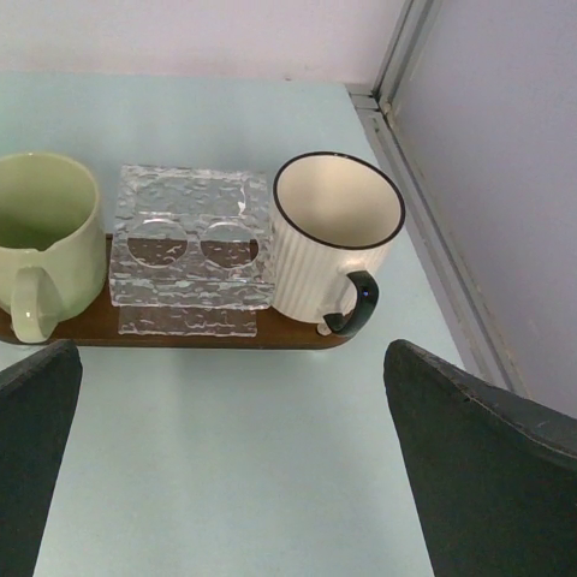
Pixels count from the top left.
> Estimate the left/right move needed to align the gripper with the dark brown oval wooden tray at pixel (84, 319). A rough figure will do.
Left 10 centimetres.
> Approach-axis distance from fingertips to the dark brown oval wooden tray, please. A rough figure will do.
14 centimetres.
> How far must I push the gripper forward so the fingertips line up with the pale green ceramic mug? A rough figure will do.
19 centimetres.
> The pale green ceramic mug sideways from the fingers: how far? A rough figure will do.
Left 15 centimetres.
